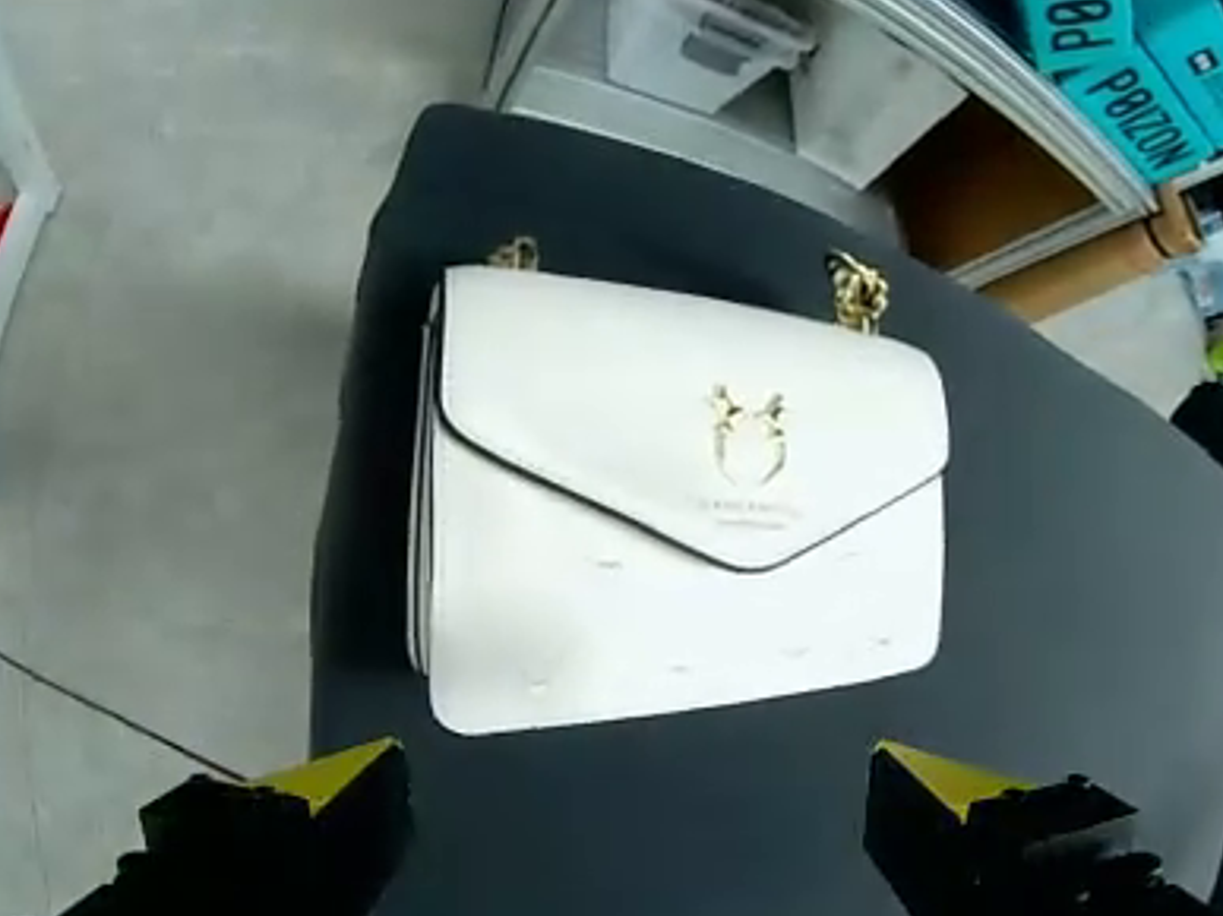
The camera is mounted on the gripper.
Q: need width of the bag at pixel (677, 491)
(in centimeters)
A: About 13.0 cm
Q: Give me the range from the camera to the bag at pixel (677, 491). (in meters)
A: About 0.195 m
